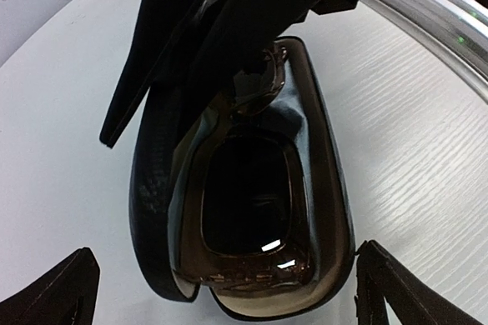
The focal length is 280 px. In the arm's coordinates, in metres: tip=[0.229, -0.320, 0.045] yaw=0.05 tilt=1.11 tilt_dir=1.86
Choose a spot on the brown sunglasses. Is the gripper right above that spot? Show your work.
Brown sunglasses: at (250, 199)
Where the gripper would land: (215, 270)
Gap right in the picture ≈ 0.015 m
Gap up in the picture ≈ 0.024 m
Picture right, in the arm's axes = (cos(yaw), sin(yaw)) = (cos(0.05), sin(0.05)) = (0.999, 0.050)
Picture up, in the arm's axes = (-sin(yaw), cos(yaw)) = (-0.050, 0.999)
Move = gap right * picture right + gap up * picture up = 0.015 * (0.999, 0.050) + 0.024 * (-0.050, 0.999) = (0.014, 0.025) m
Goal = tip + move = (0.229, -0.320) + (0.014, 0.025) = (0.243, -0.295) m
Distance to move = sqrt(0.014^2 + 0.025^2) = 0.029 m
Lined up (within 0.02 m)? 0.029 >= 0.02, so no
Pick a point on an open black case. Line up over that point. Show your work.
Open black case: at (329, 204)
Where the gripper would land: (215, 270)
Gap right in the picture ≈ 0.043 m
Gap up in the picture ≈ 0.019 m
Picture right, in the arm's axes = (cos(yaw), sin(yaw)) = (cos(0.05), sin(0.05)) = (0.999, 0.050)
Picture up, in the arm's axes = (-sin(yaw), cos(yaw)) = (-0.050, 0.999)
Move = gap right * picture right + gap up * picture up = 0.043 * (0.999, 0.050) + 0.019 * (-0.050, 0.999) = (0.042, 0.021) m
Goal = tip + move = (0.229, -0.320) + (0.042, 0.021) = (0.271, -0.299) m
Distance to move = sqrt(0.042^2 + 0.021^2) = 0.047 m
Lined up before moving (within 0.02 m)? 0.047 >= 0.02, so no
